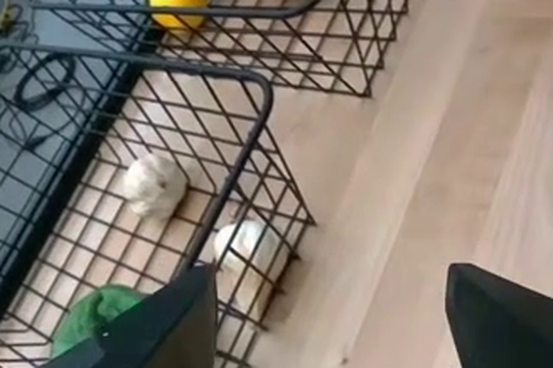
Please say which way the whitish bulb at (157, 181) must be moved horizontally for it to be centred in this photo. Right.
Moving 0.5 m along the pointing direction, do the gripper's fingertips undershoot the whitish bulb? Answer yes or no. No.
